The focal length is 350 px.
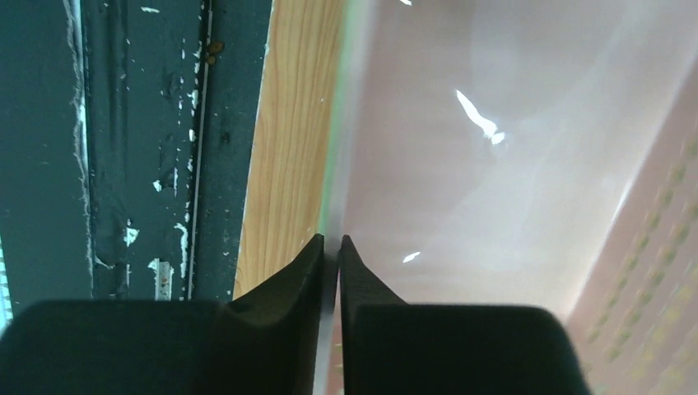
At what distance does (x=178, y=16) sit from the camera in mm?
196

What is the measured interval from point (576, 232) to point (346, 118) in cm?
20.0

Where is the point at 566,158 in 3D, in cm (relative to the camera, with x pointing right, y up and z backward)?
(15.6, 2.6, -24.8)

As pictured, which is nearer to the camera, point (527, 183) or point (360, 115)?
point (360, 115)

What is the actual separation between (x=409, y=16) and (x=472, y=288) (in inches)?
8.15

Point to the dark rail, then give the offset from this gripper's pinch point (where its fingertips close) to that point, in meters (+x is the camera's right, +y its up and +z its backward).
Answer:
(140,123), offset (-0.120, 0.064, -0.067)

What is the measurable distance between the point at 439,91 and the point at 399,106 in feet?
0.087

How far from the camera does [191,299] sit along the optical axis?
0.279 m

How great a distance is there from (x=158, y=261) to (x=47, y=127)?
4.26 inches

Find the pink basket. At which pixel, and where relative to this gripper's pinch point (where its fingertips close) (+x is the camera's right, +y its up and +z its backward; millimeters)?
(495, 180), offset (112, 30, -101)

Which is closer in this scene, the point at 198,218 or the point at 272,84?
the point at 272,84

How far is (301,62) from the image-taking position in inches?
8.34

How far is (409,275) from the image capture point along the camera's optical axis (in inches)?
10.74

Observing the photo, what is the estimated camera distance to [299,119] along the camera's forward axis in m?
0.225

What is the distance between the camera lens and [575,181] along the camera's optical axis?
0.255m

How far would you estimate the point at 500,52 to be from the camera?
0.216 meters

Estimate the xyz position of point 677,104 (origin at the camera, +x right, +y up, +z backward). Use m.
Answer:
(0.217, 0.060, -0.229)

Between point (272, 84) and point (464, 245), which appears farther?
point (464, 245)

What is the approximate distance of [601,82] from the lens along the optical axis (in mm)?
228
